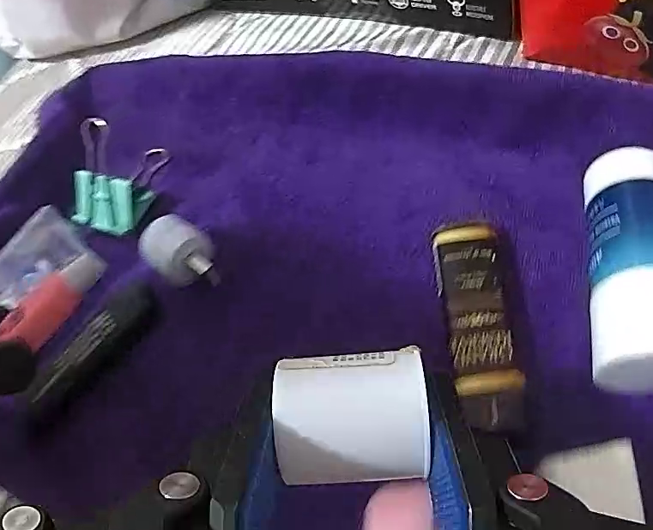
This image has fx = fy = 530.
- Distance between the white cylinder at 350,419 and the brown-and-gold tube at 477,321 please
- 7.7 centimetres.
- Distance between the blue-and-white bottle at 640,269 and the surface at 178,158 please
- 21.3 centimetres.
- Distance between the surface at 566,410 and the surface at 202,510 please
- 11.8 centimetres.
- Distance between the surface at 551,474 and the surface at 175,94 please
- 23.8 centimetres.
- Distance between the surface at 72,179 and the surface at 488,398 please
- 23.3 centimetres.
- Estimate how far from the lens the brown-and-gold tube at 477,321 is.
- 16.2 centimetres.
